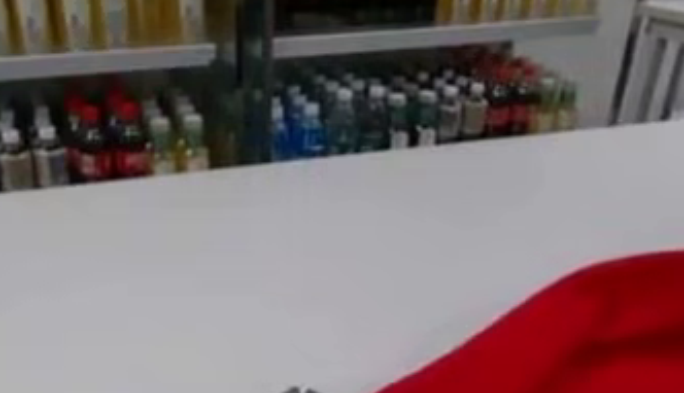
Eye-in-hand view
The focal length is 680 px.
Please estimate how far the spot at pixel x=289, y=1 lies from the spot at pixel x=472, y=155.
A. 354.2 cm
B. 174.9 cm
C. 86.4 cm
C. 86.4 cm
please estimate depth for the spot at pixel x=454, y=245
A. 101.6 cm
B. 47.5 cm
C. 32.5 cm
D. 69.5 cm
B. 47.5 cm
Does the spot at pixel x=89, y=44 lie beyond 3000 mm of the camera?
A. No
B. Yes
A. No
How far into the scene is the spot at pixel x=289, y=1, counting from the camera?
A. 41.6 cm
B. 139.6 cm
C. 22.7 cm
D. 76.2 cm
B. 139.6 cm
